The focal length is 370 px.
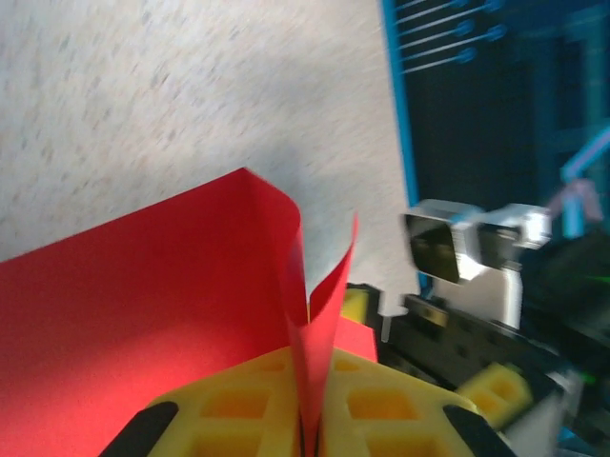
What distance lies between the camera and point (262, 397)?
0.224ft

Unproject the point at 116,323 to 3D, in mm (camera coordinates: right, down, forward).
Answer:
(-85, 43, 166)

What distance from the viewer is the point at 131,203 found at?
0.668 ft

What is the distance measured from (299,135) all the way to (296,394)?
29.4cm

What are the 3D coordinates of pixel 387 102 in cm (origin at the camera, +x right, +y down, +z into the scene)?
(11.4, -17.4, 51.3)

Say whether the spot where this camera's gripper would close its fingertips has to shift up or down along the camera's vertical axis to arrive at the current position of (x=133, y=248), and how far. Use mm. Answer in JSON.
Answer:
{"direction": "up", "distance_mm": 24}

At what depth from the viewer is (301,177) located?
1.112ft

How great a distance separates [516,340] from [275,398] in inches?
6.52

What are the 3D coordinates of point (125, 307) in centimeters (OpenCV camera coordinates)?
(-8.3, 3.6, 17.0)

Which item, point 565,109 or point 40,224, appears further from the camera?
point 565,109

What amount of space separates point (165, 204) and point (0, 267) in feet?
0.268

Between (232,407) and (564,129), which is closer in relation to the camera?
(232,407)

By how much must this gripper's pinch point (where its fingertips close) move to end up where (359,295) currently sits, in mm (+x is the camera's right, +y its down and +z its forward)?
(36, 11, 157)

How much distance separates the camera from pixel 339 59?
15.86 inches

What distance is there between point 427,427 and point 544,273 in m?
0.233

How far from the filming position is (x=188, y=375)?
16.9 cm

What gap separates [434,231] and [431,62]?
45.2cm

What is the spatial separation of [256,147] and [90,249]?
0.150 meters

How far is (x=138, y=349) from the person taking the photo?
0.165 m

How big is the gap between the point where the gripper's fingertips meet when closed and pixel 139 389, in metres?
0.106

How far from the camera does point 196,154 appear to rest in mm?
242

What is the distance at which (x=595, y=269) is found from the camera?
0.711 ft

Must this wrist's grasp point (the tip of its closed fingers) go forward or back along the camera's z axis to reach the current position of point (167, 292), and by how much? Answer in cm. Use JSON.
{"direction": "forward", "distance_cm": 8.6}

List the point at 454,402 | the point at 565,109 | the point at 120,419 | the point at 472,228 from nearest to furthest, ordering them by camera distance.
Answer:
the point at 454,402
the point at 120,419
the point at 472,228
the point at 565,109

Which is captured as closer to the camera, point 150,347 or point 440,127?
point 150,347

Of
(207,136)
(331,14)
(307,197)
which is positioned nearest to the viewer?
(207,136)

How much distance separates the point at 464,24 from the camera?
1.726 ft
